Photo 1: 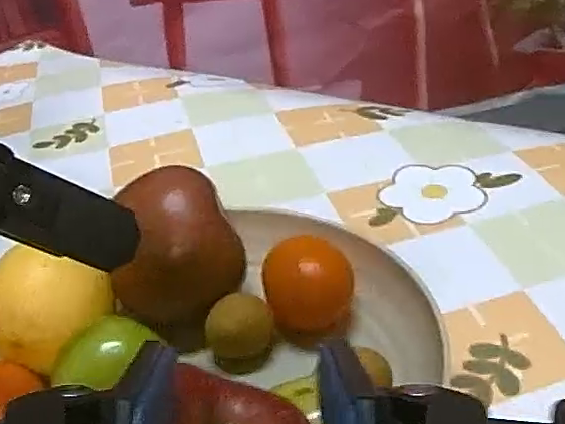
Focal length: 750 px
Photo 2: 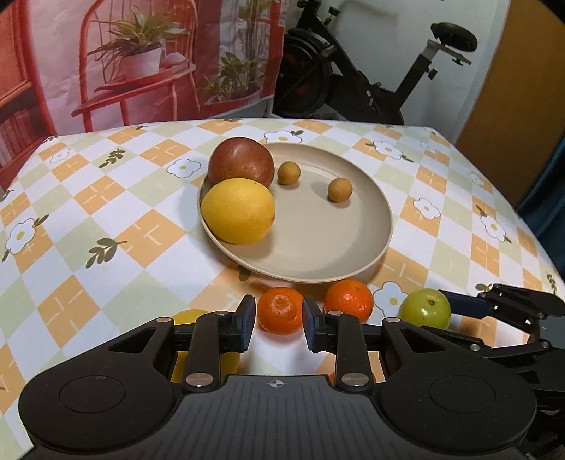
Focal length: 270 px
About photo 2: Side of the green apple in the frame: right.
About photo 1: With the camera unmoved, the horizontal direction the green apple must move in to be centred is right.
